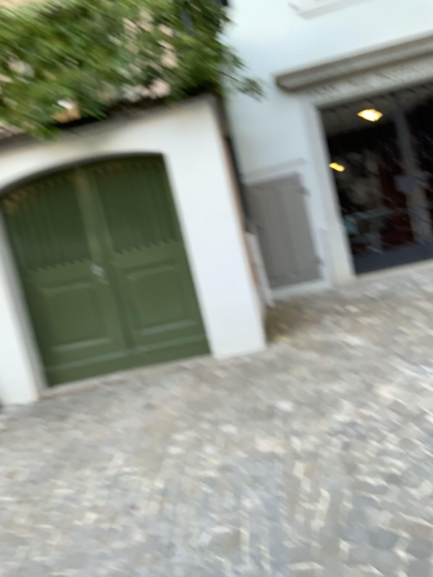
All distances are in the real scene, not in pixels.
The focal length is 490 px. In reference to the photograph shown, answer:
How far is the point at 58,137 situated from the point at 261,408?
2.71 metres

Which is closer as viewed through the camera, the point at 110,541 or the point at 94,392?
the point at 110,541

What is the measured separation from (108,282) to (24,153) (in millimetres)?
1269

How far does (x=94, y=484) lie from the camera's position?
257 centimetres

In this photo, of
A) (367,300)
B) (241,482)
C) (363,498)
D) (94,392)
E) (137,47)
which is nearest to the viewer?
(363,498)

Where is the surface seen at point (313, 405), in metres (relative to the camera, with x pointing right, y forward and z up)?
(0.56, 2.77, -0.70)

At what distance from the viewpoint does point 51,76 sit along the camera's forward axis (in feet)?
12.2

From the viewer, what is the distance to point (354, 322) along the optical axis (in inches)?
153

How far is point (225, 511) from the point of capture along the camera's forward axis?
82.8 inches

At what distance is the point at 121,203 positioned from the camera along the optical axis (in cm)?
425

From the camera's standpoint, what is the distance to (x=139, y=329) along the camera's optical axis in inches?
172

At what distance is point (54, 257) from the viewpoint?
436 centimetres

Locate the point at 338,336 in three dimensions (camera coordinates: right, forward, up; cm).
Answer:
(93, 370, -41)

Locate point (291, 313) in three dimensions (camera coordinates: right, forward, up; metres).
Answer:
(0.71, 4.61, -0.29)

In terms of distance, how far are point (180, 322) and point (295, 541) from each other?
8.61 ft

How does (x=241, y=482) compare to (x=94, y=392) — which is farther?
(x=94, y=392)

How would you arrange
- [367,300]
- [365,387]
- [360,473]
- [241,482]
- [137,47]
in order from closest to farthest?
[360,473], [241,482], [365,387], [137,47], [367,300]

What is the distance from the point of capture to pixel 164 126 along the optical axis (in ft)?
12.9

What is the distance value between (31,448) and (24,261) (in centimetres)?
181

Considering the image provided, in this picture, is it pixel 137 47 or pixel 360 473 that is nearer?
pixel 360 473

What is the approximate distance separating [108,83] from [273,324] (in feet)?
8.00

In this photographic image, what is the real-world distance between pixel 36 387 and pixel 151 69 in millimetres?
2843

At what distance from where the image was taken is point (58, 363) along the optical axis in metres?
4.45
